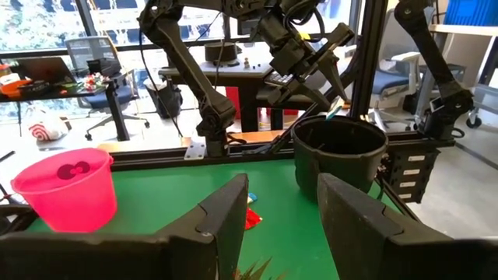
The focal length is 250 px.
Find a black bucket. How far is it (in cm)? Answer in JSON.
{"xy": [341, 143], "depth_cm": 56.6}
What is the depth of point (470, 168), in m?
1.990
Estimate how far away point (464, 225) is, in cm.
147.7
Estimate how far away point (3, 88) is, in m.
1.660
